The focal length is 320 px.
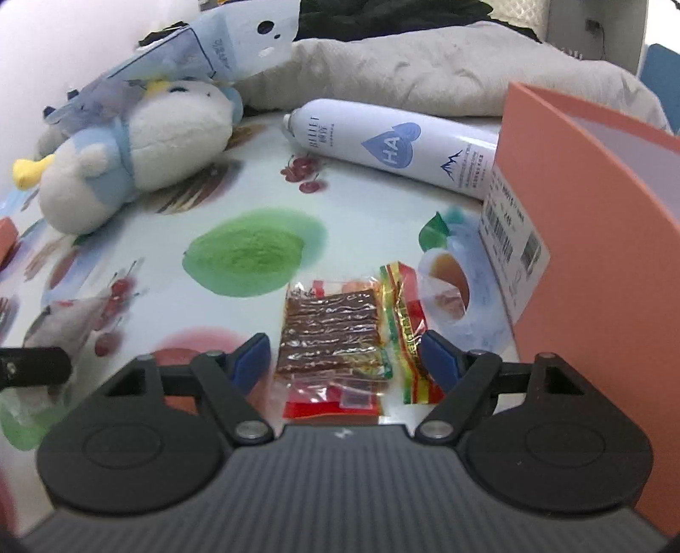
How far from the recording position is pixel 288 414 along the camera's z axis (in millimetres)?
145

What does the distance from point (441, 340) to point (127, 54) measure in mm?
1969

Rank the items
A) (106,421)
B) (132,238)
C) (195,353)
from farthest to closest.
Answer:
(132,238), (195,353), (106,421)

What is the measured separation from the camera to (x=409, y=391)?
152mm

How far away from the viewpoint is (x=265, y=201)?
0.27 metres

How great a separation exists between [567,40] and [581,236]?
6.925ft

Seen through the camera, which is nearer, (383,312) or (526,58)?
(383,312)

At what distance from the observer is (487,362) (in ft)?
0.28

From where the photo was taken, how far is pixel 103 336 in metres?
0.17

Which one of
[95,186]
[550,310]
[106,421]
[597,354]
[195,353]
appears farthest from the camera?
[95,186]

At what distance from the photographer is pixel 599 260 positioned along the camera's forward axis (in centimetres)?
8.8

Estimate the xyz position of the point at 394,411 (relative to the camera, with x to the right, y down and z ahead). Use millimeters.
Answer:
(26, 73, 145)

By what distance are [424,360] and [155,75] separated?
1.102 feet

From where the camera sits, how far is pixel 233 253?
8.88 inches

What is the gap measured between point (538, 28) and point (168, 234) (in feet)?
6.74

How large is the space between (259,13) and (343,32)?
302mm

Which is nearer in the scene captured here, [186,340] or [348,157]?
[186,340]

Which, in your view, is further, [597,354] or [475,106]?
[475,106]

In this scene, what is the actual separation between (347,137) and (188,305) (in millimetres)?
197

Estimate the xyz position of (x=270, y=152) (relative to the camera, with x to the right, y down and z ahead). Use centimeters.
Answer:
(-8.2, -12.7, 33.2)

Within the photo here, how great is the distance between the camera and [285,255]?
22.3 cm

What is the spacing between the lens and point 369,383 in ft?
0.51

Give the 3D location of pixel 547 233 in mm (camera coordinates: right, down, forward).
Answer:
(97, -15, 128)
